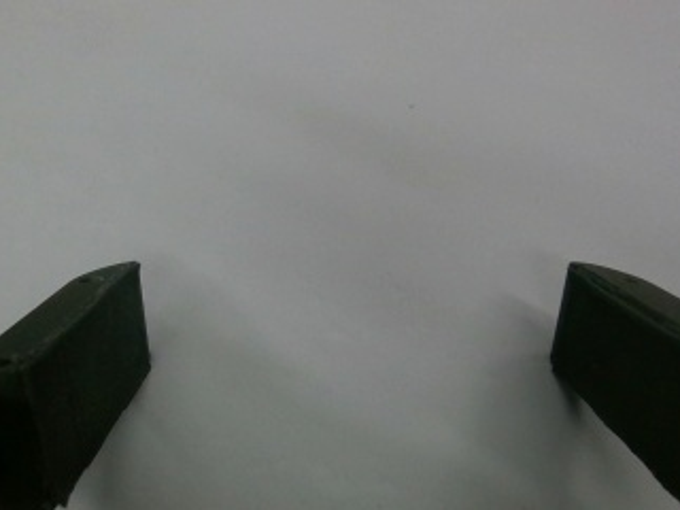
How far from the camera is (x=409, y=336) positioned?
0.338 ft

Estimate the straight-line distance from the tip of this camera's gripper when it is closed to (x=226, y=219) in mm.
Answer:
34

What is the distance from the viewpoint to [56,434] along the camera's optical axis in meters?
0.058

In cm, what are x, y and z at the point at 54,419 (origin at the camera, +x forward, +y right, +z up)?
(5.8, -3.7, -2.2)

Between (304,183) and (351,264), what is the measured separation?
0.026 metres

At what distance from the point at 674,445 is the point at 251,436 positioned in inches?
2.72

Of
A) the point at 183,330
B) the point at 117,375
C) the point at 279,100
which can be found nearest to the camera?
the point at 117,375

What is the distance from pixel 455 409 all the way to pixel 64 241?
98 mm

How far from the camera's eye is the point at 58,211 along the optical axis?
0.112m

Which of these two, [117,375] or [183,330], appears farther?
[183,330]

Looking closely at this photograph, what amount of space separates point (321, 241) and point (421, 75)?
6.5cm

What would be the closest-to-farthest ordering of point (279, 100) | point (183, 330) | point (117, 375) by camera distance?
point (117, 375), point (183, 330), point (279, 100)

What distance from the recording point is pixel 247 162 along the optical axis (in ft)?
0.401

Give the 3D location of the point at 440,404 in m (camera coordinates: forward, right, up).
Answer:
(0.096, 0.021, -0.031)

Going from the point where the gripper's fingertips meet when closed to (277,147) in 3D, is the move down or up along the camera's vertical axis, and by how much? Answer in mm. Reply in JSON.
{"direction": "up", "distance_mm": 36}

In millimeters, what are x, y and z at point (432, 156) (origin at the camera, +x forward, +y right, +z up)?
(126, 25, 27)

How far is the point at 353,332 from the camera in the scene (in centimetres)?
10.2

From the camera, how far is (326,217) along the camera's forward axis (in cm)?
11.6

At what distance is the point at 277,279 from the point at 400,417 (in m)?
0.040

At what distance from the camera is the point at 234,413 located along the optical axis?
9.3 centimetres

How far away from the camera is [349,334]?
10.2cm

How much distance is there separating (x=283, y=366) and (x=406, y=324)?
2.9cm

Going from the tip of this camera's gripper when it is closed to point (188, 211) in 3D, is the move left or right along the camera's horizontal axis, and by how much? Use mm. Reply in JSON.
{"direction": "left", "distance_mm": 40}

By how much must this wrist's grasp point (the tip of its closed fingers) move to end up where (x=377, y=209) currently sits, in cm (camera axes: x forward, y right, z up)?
(0.5, 0.7, 1.8)

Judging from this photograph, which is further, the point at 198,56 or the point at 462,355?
the point at 198,56

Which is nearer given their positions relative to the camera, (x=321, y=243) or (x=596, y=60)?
(x=321, y=243)

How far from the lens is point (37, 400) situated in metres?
0.055
